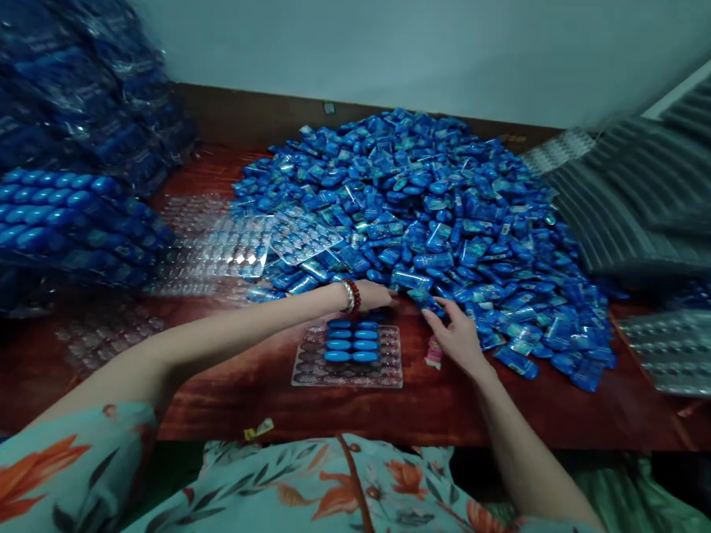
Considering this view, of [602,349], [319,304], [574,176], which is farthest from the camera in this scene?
[574,176]

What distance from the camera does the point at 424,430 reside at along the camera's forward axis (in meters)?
0.37

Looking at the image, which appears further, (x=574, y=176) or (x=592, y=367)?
(x=574, y=176)

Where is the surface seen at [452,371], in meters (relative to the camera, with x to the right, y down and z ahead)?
(0.163, 0.235, 0.417)

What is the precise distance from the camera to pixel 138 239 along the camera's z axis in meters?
0.41

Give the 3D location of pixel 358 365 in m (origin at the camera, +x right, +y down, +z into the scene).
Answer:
(0.006, 0.215, 0.410)

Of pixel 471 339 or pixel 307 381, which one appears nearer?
pixel 471 339

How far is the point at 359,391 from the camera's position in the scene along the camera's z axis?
15.25 inches

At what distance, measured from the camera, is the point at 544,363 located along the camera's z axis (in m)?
0.43

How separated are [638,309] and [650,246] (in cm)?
21.5

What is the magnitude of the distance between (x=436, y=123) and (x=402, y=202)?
33.5cm

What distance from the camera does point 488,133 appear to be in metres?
0.68

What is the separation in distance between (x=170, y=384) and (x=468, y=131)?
0.89 meters

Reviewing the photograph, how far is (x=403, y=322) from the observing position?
0.45m

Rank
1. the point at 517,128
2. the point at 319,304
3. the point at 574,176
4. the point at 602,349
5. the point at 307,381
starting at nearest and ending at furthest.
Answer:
the point at 319,304, the point at 307,381, the point at 602,349, the point at 574,176, the point at 517,128

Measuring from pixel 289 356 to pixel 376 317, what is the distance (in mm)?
171

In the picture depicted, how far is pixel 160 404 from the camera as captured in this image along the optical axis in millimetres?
205

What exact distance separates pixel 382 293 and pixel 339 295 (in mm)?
92

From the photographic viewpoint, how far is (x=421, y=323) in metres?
0.45

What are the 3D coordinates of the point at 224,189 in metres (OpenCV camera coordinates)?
(-0.334, -0.264, 0.633)

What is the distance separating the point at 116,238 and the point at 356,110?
2.194 feet

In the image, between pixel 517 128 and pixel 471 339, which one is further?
pixel 517 128

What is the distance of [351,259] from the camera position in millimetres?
469
